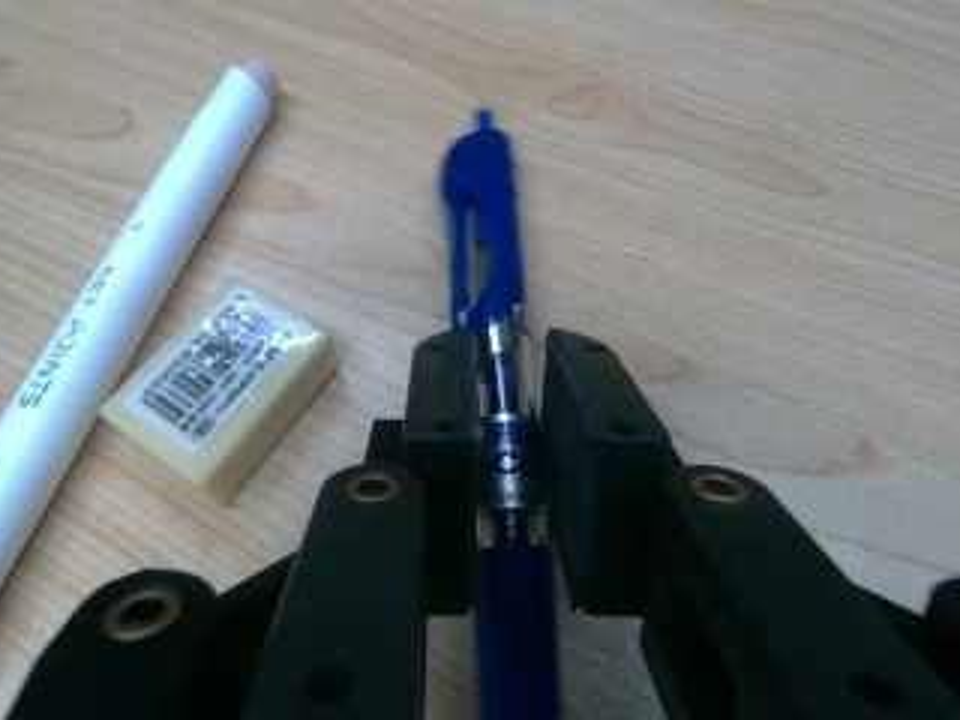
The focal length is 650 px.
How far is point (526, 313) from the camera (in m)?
0.108
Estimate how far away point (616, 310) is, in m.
0.126
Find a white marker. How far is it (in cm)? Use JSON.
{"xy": [61, 373], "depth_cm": 10.5}
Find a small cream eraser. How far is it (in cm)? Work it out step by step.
Pixel: (217, 388)
Edge pixels: (163, 457), (285, 309)
Apparent size = sqrt((285 - 163)^2 + (457 - 309)^2) = 192 px
Real size ≈ 3.0 cm
Depth = focal length * real size / apparent size = 650 * 3.0 / 192 = 10.2 cm
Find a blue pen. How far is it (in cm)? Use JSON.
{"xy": [487, 256], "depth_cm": 10.8}
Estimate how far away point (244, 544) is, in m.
0.103
